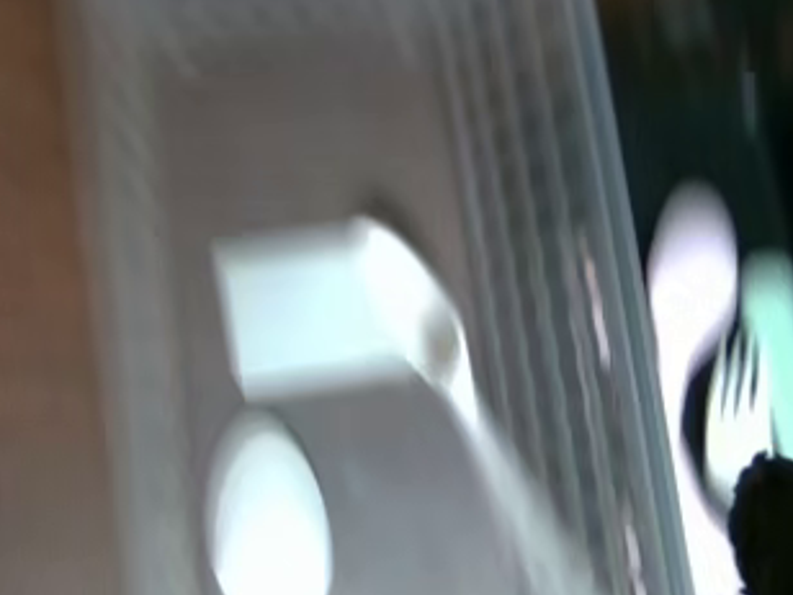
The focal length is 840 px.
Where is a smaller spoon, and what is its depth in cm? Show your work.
Position in the image: (269, 524)
Endpoints: (209, 544), (330, 537)
Size in the image = sqrt((330 - 209)**2 + (544 - 537)**2) = 121 px
Real size ~ 3.8 cm
Depth = focal length * real size / size in the image = 840 * 3.8 / 121 = 26.4 cm
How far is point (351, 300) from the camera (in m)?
0.278
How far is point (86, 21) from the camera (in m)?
0.275
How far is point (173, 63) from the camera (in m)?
0.278
